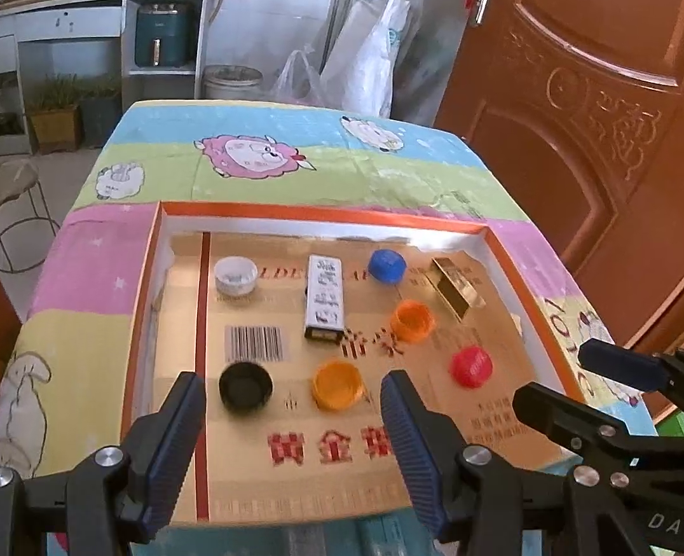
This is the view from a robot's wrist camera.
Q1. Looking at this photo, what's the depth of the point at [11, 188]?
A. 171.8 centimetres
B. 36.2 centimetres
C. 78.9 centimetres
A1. C

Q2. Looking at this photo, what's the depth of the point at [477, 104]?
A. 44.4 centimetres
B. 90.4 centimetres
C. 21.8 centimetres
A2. B

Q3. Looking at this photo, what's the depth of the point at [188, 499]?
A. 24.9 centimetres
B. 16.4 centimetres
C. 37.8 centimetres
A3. B

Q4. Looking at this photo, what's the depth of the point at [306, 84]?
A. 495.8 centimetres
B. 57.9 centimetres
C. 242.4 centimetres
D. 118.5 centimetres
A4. D

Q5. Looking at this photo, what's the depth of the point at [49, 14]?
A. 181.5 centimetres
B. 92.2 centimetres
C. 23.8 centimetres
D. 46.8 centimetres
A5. B

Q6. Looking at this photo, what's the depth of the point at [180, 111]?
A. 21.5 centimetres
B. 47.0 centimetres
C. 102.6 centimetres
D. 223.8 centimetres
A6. B

